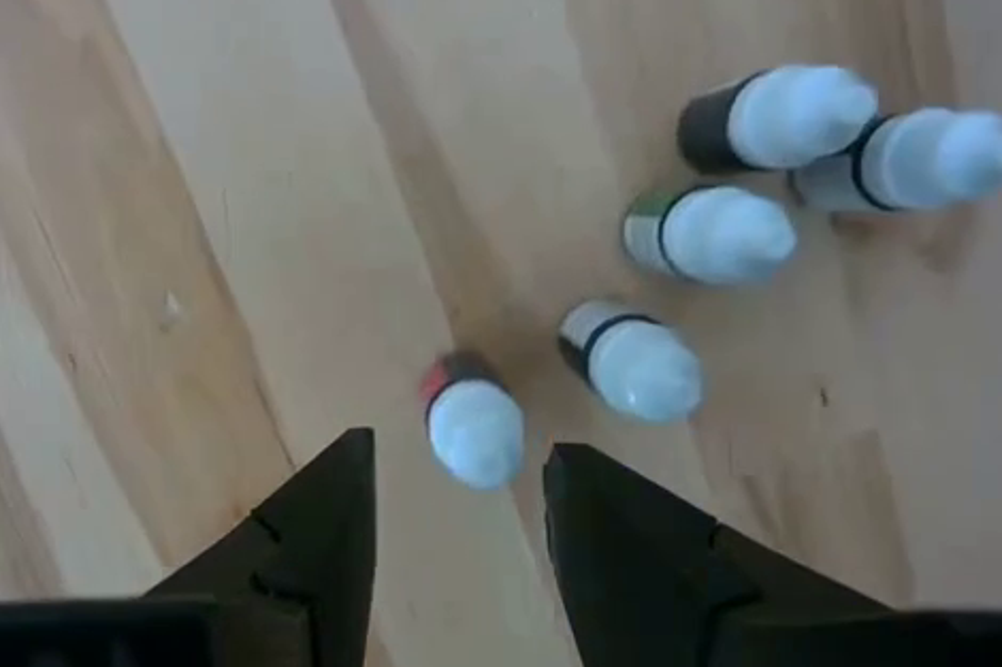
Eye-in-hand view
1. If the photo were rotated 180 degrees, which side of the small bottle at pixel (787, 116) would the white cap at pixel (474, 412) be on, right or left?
Right
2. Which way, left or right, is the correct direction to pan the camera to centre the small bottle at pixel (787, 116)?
Right
